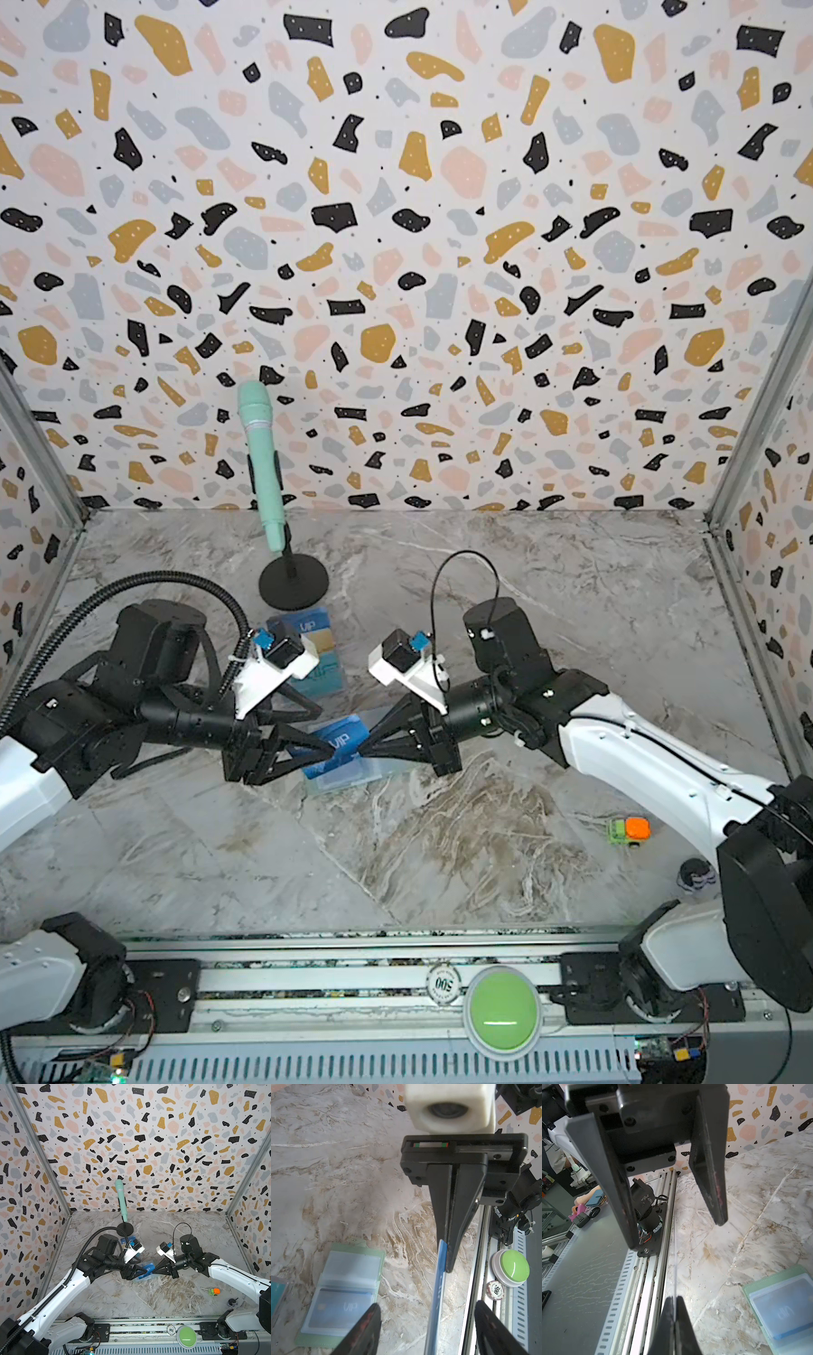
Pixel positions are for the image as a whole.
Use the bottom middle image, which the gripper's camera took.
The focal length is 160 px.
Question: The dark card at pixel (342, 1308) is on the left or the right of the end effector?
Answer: left

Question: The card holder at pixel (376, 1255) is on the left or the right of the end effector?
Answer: left

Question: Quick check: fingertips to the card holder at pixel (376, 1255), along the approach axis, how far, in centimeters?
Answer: 20.2 cm

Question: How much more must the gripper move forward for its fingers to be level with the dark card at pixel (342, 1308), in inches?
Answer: 4.6 in

